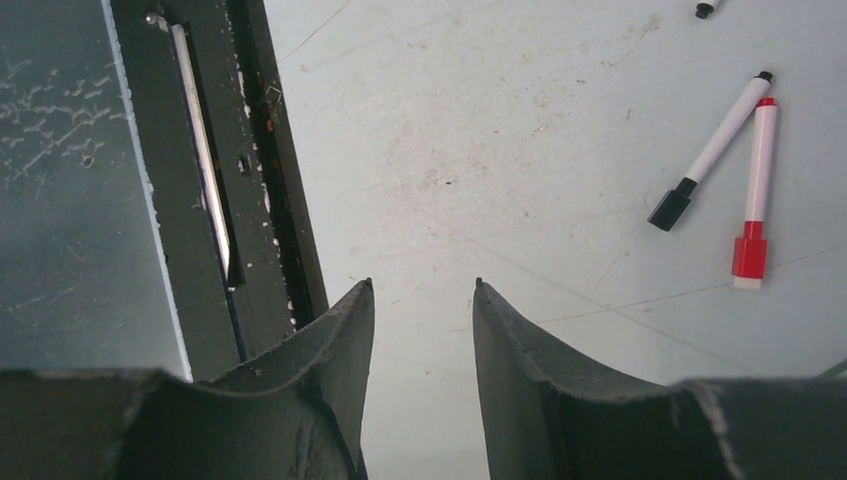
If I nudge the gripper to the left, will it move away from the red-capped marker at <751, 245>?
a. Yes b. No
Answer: a
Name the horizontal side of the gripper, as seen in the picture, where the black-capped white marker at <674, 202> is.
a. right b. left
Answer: a
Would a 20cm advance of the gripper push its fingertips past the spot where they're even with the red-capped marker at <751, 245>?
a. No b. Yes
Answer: b
